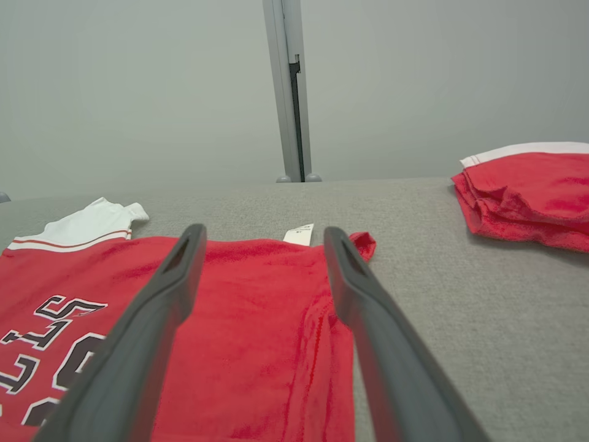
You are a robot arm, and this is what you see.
Seen from the camera, the spot at column 389, row 147 lies at a depth of 67.6 cm.
Seen from the camera, the spot at column 128, row 355 lies at a depth of 5.8 cm.
Seen from the camera, the spot at column 509, row 204 lies at a depth of 25.6 cm.
Seen from the camera, the spot at column 289, row 328 lies at a depth of 20.8 cm.
Seen from the camera, the spot at column 244, row 199 lies at a depth of 40.1 cm.
